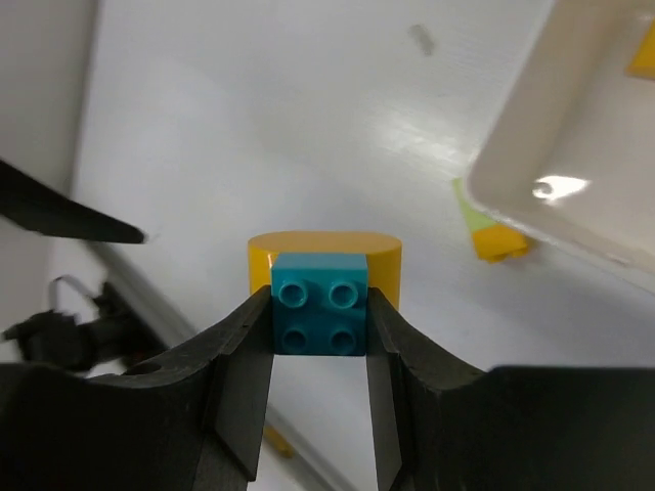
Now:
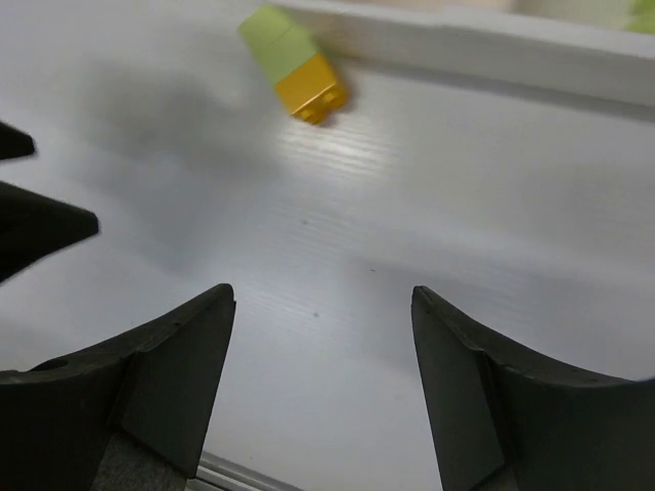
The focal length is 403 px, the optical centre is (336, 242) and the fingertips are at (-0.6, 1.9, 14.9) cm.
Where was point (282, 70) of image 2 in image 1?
[481, 223]
